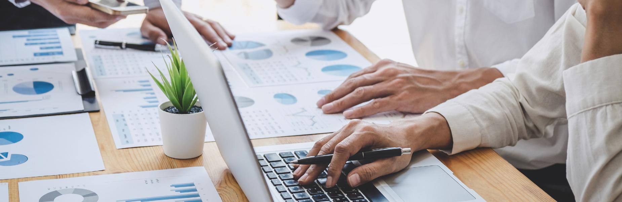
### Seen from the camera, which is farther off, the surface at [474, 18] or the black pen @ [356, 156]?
The surface at [474, 18]

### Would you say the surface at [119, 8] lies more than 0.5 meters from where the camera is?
Yes

